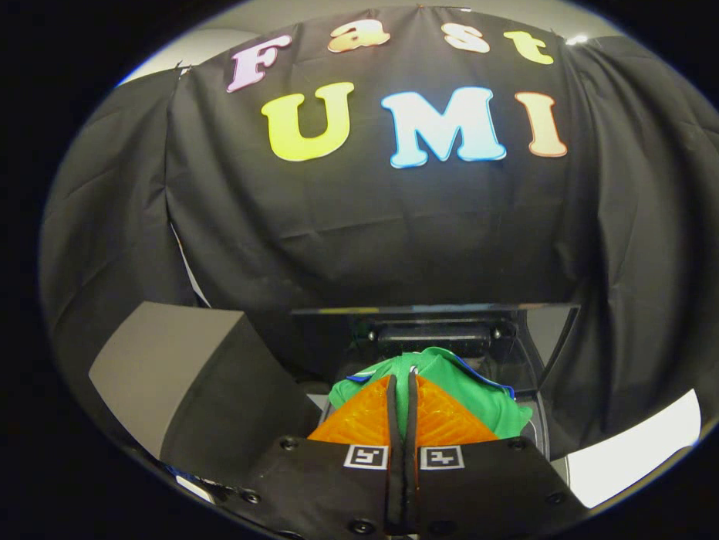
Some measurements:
The estimated distance from the point at column 342, row 271 to the washing machine at column 538, row 426 is 771 millimetres.
The point at column 342, row 271 appears at a camera distance of 873 millimetres.
Between the washing machine at column 538, row 426 and the point at column 531, row 299, the more distant from the lens is the point at column 531, row 299.
